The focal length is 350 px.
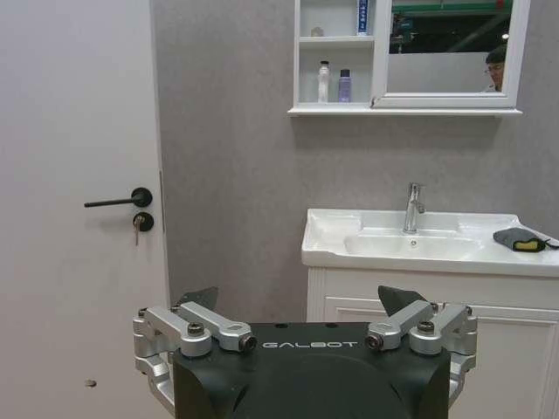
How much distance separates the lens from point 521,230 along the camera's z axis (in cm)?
114.5

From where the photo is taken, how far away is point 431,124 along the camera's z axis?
4.182 feet

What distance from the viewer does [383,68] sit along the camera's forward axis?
115.2 cm

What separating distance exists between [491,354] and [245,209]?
0.974 meters

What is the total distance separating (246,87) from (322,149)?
38.3cm

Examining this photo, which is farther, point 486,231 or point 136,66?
point 486,231

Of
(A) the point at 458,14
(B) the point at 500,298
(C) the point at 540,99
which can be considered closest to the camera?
(B) the point at 500,298

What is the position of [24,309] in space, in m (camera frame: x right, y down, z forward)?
(-0.704, 0.260, 0.928)

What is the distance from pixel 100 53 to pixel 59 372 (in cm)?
87.7

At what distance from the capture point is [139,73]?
0.813 meters

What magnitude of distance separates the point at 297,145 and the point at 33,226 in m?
0.903

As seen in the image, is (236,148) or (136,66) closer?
(136,66)

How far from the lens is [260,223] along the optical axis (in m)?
1.432

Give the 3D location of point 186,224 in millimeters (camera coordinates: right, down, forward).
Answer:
(-407, 43, 1471)

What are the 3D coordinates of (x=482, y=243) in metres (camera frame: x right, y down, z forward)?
(0.718, 0.104, 1.205)

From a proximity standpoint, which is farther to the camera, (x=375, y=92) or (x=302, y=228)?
(x=302, y=228)

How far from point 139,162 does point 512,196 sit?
132.3cm

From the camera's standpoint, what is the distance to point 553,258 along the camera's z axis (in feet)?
3.144

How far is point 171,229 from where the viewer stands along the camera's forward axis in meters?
1.481

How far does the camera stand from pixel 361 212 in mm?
1349

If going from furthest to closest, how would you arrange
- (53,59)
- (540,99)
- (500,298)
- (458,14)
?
(540,99) → (458,14) → (500,298) → (53,59)

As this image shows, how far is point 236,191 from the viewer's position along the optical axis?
4.645 ft

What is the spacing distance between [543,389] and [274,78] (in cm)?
133.0
